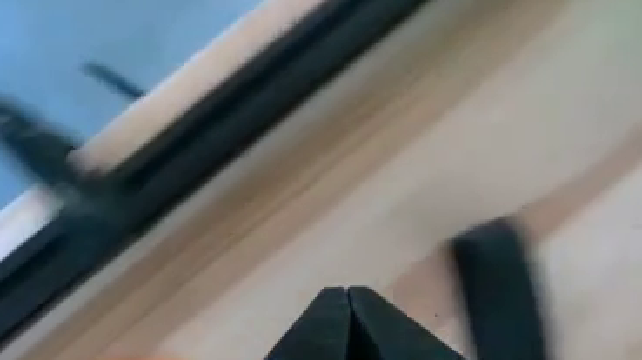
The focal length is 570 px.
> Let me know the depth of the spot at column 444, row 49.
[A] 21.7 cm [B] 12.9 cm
[A]
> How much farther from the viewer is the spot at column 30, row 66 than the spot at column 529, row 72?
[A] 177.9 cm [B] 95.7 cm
[B]
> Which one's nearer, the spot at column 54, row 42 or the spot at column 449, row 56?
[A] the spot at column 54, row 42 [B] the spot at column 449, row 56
[B]
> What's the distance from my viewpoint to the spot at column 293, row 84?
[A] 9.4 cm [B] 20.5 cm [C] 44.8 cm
[B]
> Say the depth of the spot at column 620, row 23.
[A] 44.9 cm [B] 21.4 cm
[B]
